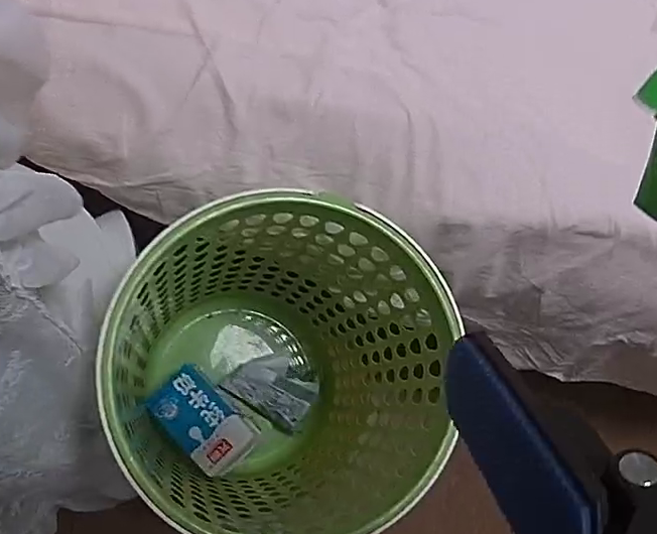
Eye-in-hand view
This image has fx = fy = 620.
Is pixel [428, 370] set back farther from the camera than pixel [273, 455]?
=> No
Is pixel [360, 436] set back farther from the camera than pixel [35, 249]?
=> Yes
Tell me how far into the scene pixel [462, 57] sits, measured from the camera. Measure in metres.
=> 0.559 m
What is the depth value of pixel [238, 284] in metres?
=> 0.639 m
How far is pixel [252, 481] from me, looking through this camera in metres?
=> 0.611 m
